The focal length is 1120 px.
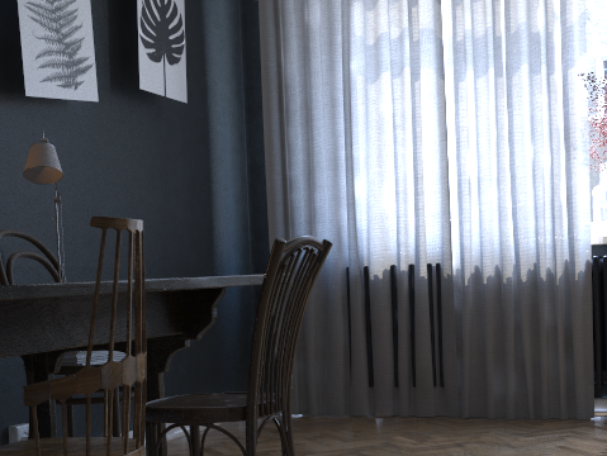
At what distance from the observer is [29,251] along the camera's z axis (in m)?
4.01

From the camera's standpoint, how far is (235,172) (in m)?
5.83

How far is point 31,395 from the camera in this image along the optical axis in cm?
211

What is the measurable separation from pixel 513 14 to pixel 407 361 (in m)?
1.69

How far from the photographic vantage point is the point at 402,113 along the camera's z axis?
5456 mm

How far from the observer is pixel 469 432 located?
4.81 m

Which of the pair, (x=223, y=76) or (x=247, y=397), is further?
(x=223, y=76)

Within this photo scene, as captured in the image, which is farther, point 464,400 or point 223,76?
point 223,76

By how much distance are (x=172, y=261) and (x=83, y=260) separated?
2.34ft

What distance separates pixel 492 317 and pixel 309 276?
2462 mm

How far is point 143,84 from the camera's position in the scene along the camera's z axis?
4850 millimetres

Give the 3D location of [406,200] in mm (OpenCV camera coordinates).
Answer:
(496, -130, 5449)

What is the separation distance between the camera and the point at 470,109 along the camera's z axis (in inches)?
209

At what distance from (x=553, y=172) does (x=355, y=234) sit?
101 cm

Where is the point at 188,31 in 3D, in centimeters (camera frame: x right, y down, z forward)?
(-55, -93, 547)

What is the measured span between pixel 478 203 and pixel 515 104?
0.48 m

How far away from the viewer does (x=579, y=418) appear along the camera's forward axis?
5024 mm

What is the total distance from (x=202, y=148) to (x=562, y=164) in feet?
5.63

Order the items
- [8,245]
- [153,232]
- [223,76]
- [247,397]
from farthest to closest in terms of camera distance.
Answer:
[223,76]
[153,232]
[8,245]
[247,397]

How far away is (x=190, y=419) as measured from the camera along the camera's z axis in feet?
9.05

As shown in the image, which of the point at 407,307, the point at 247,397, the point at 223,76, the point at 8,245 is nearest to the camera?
the point at 247,397

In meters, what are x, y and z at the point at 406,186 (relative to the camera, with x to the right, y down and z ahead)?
(0.50, -0.20, 5.45)

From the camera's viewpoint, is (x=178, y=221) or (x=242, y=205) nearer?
(x=178, y=221)
